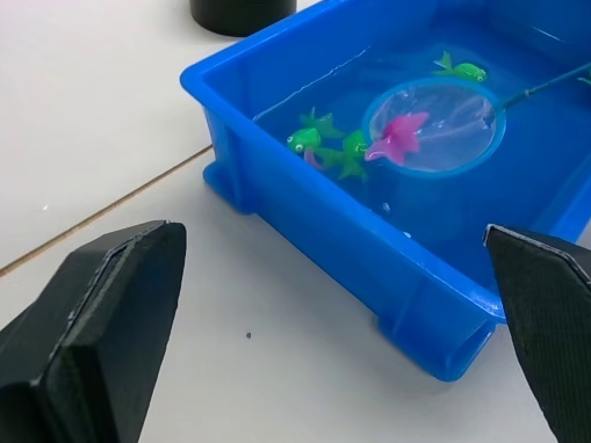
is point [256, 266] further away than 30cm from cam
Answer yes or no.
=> No.
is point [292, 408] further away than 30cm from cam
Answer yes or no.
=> No.
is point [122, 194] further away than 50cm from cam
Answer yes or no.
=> No.
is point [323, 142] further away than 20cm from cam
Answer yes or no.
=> Yes.
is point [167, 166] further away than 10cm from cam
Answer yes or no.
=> Yes.
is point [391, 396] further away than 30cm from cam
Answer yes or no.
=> No.
